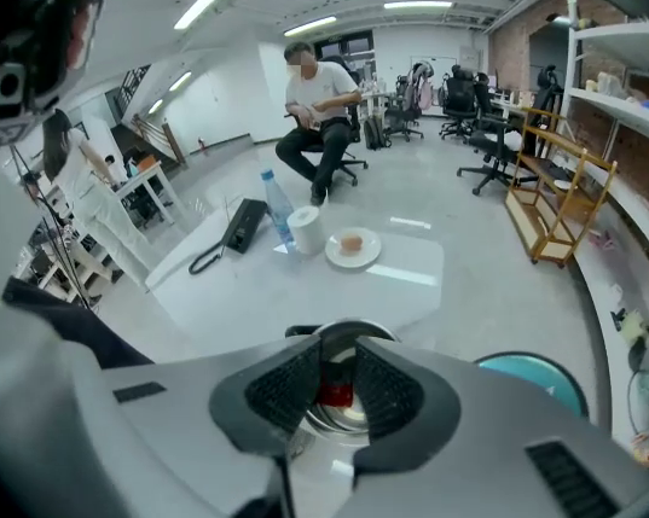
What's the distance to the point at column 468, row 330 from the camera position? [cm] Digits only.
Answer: 65.2
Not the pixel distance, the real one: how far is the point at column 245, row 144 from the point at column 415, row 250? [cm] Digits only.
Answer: 541.5
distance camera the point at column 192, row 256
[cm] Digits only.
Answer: 65.0
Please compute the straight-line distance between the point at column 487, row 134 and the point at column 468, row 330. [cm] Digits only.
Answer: 162.3
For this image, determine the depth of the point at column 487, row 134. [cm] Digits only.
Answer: 100.2
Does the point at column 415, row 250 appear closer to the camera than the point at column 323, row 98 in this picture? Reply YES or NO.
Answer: YES
